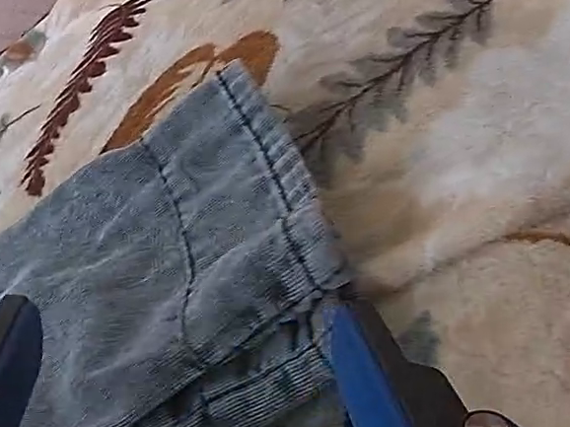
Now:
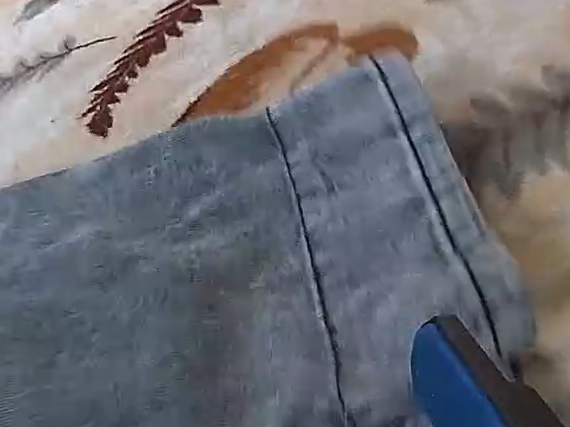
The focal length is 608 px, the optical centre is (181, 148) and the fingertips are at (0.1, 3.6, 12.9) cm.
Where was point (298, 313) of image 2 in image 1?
[177, 294]
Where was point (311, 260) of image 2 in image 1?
[187, 251]
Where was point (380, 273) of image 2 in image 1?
[238, 248]
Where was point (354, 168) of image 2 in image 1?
[215, 166]
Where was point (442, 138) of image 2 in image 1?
[281, 122]
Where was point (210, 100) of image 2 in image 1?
[117, 140]
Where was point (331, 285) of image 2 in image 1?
[202, 267]
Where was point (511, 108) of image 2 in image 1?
[358, 78]
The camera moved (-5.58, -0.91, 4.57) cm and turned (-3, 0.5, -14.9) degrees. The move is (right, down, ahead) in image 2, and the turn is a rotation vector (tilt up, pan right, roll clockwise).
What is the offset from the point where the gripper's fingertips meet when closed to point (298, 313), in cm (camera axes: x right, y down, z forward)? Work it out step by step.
In image 1: (177, 294)
Lens distortion: small
Without the rotation = (177, 294) rotated by (3, -0.5, 14.9) degrees = (139, 255)
Disparity in x = 139 − 298 = -159 px
Pixels from centre = 139 − 181 = -42 px
Depth = (focal length × move right − pixels from centre × move ahead) ÷ disparity = (608 × (-5.58) − (-42) × 4.57) ÷ (-159) = (-3392.64 − (-191.94)) ÷ (-159) = -3200.7 ÷ (-159) = 20.1 cm
Right of the camera ≈ 4.0 cm
Down from the camera ≈ 5.7 cm
Offset = (right, down, depth) − fingertips = (4.0, 5.7, 20.1) − (0.1, 3.6, 12.9) = (3.9, 2.1, 7.2) cm
Would the fingertips close on that exact spot? no
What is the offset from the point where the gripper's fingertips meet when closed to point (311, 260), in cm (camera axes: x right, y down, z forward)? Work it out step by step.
In image 1: (187, 251)
Lens distortion: small
Without the rotation = (187, 251) rotated by (3, -0.5, 14.9) degrees = (159, 216)
Disparity in x = 159 − 311 = -152 px
Pixels from centre = 159 − 181 = -22 px
Depth = (focal length × move right − pixels from centre × move ahead) ÷ disparity = (608 × (-5.58) − (-22) × 4.57) ÷ (-152) = (-3392.64 − (-100.54)) ÷ (-152) = -3292.1 ÷ (-152) = 21.7 cm
Right of the camera = (x − centre x) × depth ÷ focal length = (311 − 181) × 21.7 ÷ 608 = 4.6 cm
Down from the camera = (y − centre y) × depth ÷ focal length = (260 − 148) × 21.7 ÷ 608 = 4.0 cm
Offset = (right, down, depth) − fingertips = (4.6, 4.0, 21.7) − (0.1, 3.6, 12.9) = (4.5, 0.4, 8.8) cm
Would the fingertips close on that exact spot? no
